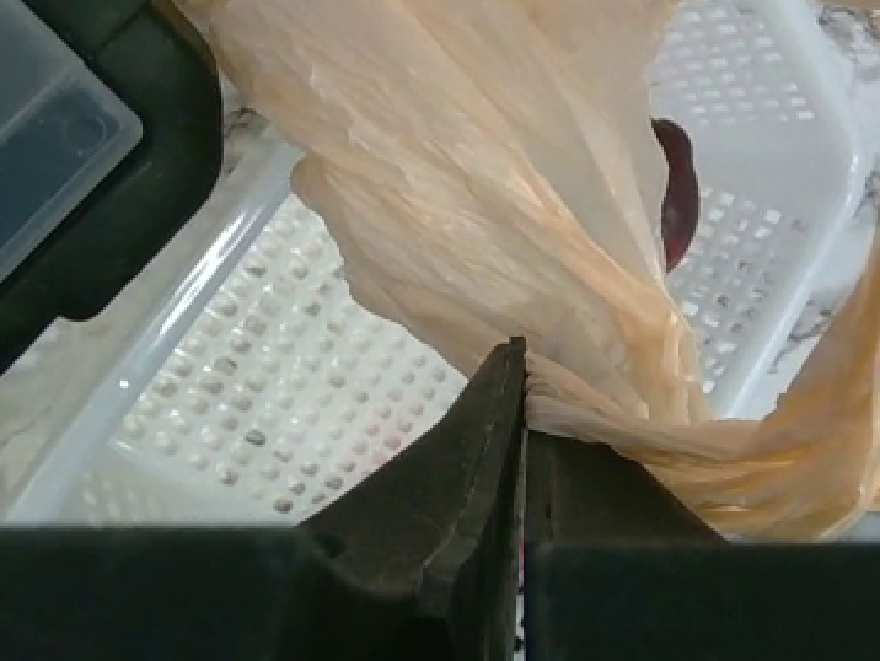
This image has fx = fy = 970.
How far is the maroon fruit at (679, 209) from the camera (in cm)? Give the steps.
Actual span ≈ 6.4 cm
Edges: (672, 122), (684, 257)
Span in the image = √((684 - 672)² + (257 - 122)²) = 136 px
Distance = focal length · actual span / span in the image = 970 · 6.4 / 136 = 45.6 cm
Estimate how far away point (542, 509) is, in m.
0.085
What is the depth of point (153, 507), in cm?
36.1
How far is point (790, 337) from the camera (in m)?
0.481
